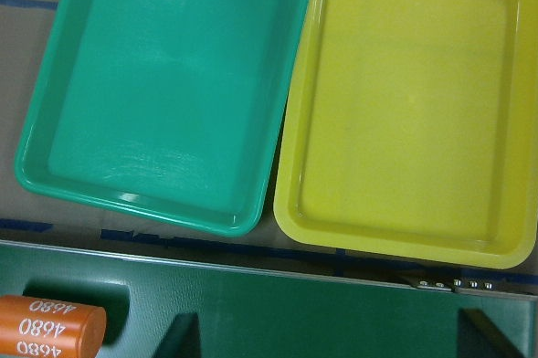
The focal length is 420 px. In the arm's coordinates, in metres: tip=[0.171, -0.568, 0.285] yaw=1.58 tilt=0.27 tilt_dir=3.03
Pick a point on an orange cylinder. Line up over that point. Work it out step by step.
Orange cylinder: at (39, 329)
Where the gripper would land: (299, 265)
Offset right in the picture: about -0.212 m
Offset up in the picture: about -0.039 m
Picture right, in the arm's axes = (cos(yaw), sin(yaw)) = (cos(1.58), sin(1.58)) = (-0.009, 1.000)
Picture up, in the arm's axes = (-sin(yaw), cos(yaw)) = (-1.000, -0.009)
Move = offset right * picture right + offset up * picture up = -0.212 * (-0.009, 1.000) + (-0.039) * (-1.000, -0.009) = (0.041, -0.212) m
New position = tip + move = (0.171, -0.568) + (0.041, -0.212) = (0.212, -0.780) m
Distance to move = sqrt(0.041^2 + (-0.212)^2) = 0.216 m
Lined up before the move (within 0.02 m)? 0.216 >= 0.02, so no
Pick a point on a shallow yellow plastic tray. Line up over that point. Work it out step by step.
Shallow yellow plastic tray: at (413, 143)
Where the gripper would land: (299, 265)
Offset right in the picture: about 0.124 m
Offset up in the picture: about 0.123 m
Picture right, in the arm's axes = (cos(yaw), sin(yaw)) = (cos(1.58), sin(1.58)) = (-0.009, 1.000)
Picture up, in the arm's axes = (-sin(yaw), cos(yaw)) = (-1.000, -0.009)
Move = offset right * picture right + offset up * picture up = 0.124 * (-0.009, 1.000) + 0.123 * (-1.000, -0.009) = (-0.124, 0.123) m
New position = tip + move = (0.171, -0.568) + (-0.124, 0.123) = (0.047, -0.445) m
Distance to move = sqrt((-0.124)^2 + 0.123^2) = 0.175 m
Lined up before the move (within 0.02 m)? 0.175 >= 0.02, so no
